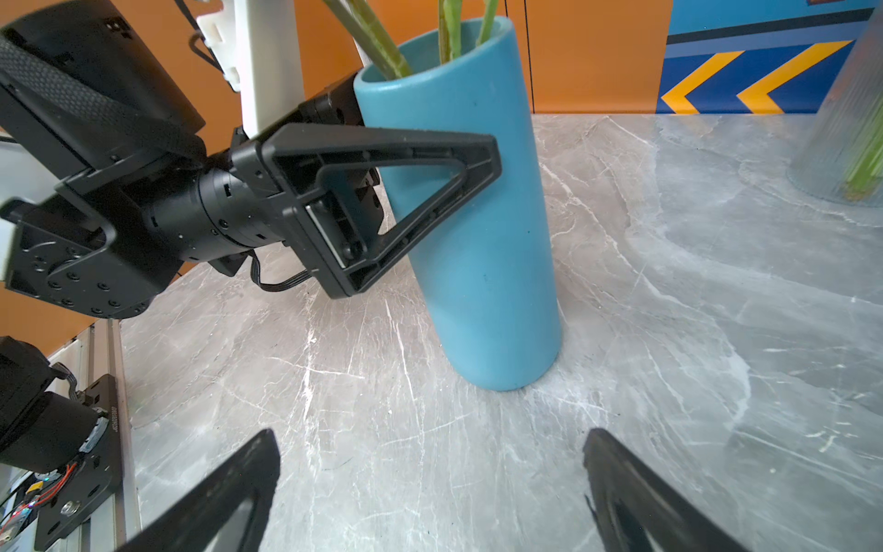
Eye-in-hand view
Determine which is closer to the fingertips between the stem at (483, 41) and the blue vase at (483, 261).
blue vase

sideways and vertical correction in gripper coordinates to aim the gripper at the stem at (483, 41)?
right 0.022 m and up 0.106 m

